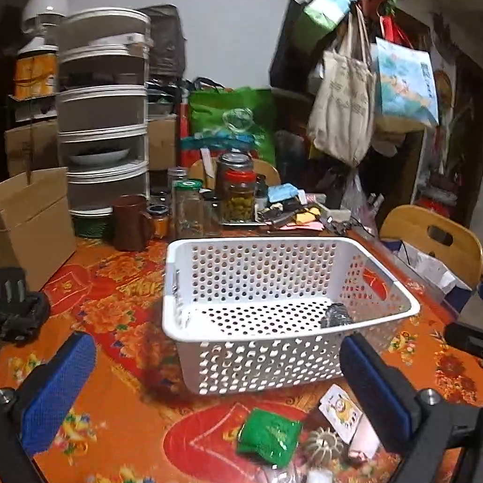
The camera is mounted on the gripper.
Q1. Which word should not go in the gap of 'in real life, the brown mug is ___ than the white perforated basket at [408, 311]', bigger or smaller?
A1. bigger

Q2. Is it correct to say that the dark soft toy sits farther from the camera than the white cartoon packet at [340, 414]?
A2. yes

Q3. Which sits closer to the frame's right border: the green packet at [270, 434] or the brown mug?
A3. the green packet

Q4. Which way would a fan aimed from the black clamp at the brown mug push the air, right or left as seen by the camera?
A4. right

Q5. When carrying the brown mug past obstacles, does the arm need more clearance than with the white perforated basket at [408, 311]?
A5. no

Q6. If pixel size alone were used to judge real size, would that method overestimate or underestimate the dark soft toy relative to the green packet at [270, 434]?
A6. underestimate

